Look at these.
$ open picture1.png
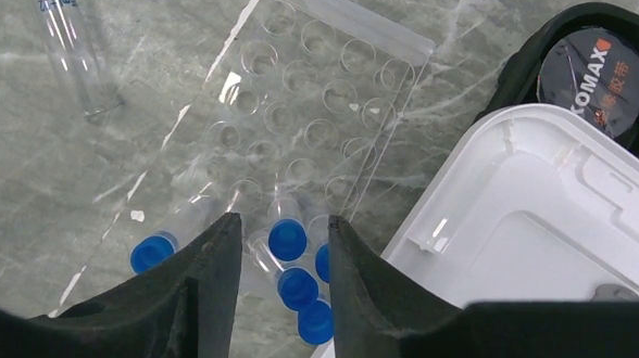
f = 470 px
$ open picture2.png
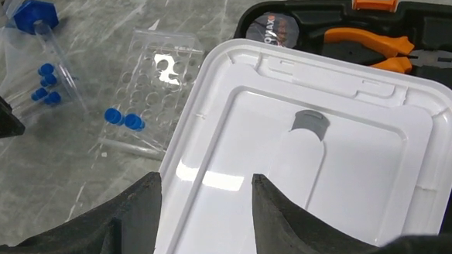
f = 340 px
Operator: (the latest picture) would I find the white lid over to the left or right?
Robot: right
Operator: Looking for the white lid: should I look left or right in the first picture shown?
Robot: right
